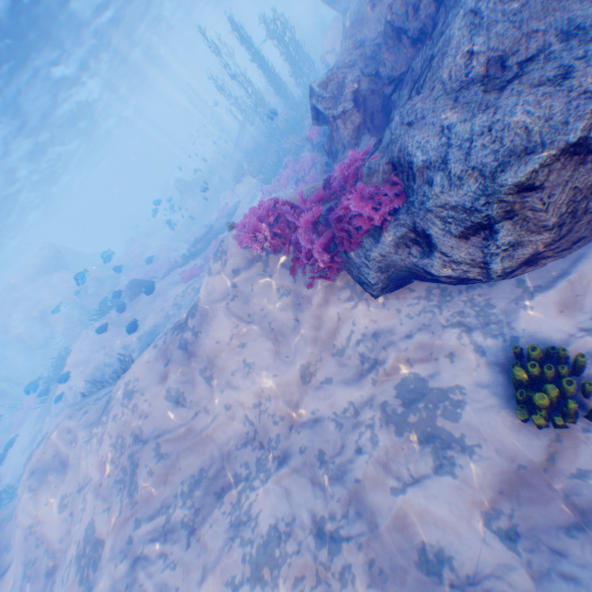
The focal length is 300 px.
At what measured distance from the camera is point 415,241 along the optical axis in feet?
16.1

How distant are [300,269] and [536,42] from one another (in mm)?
5011

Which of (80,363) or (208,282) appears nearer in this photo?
(208,282)

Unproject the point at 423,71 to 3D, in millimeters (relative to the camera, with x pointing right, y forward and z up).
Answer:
(2474, 5758, 4363)

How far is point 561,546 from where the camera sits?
3186mm

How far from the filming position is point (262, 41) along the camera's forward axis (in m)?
17.5

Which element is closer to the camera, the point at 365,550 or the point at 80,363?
the point at 365,550

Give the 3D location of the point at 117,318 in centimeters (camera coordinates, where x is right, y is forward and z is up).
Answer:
(-1036, 1714, -131)

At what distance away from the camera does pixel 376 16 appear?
355 inches

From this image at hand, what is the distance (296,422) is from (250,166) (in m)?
23.5

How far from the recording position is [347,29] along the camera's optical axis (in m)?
9.75

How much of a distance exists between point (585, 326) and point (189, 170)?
2087 inches

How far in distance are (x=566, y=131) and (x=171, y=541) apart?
844 cm

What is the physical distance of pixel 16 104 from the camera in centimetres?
1697

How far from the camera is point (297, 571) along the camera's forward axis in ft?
13.6

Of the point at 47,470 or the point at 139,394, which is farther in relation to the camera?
the point at 47,470

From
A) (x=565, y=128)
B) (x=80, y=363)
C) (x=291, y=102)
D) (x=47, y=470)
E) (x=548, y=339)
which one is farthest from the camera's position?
(x=291, y=102)

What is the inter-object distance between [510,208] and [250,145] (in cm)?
2891

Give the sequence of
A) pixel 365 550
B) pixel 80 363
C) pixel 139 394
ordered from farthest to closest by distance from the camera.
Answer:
pixel 80 363, pixel 139 394, pixel 365 550

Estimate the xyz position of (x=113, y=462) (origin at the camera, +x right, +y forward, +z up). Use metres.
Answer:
(-4.21, 6.82, -3.83)

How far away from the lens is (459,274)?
4484 mm

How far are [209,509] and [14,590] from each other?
745cm

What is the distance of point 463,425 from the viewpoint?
14.1ft
